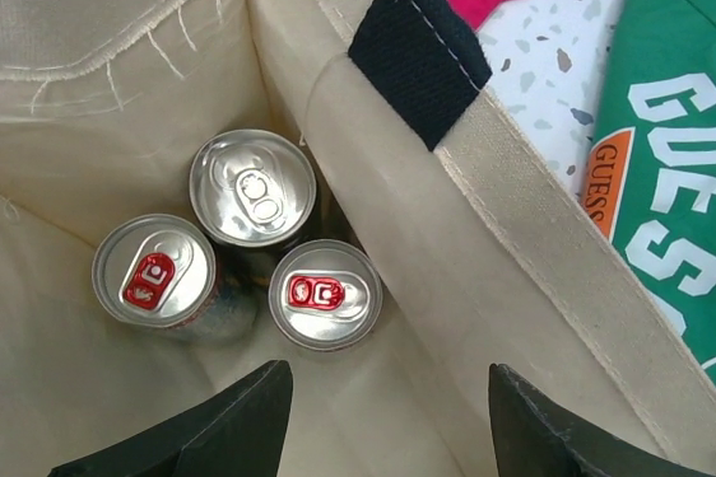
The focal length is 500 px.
Measured at the fingertips, my distance to the navy strap is 90 millimetres.
